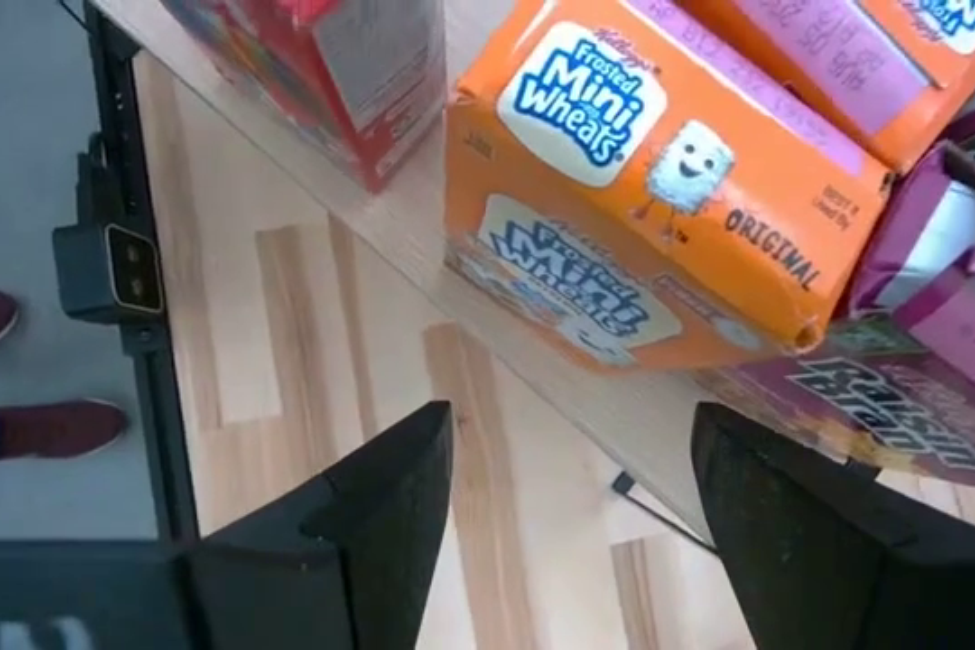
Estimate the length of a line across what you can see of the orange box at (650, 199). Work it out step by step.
Actual size ≈ 7.1 cm
Opposite edges: (458, 77), (832, 315)
Apparent size = √((832 - 458)² + (315 - 77)²) = 443 px
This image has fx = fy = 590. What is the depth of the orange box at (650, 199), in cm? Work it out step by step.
Depth = focal length × actual size / apparent size = 590 × 7.1 / 443 = 9.5 cm
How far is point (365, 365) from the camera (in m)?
0.347
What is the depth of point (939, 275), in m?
0.097
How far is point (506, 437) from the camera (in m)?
0.355
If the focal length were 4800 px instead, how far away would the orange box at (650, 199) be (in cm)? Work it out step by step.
Depth = focal length × actual size / apparent size = 4800 × 7.1 / 443 = 76.9 cm
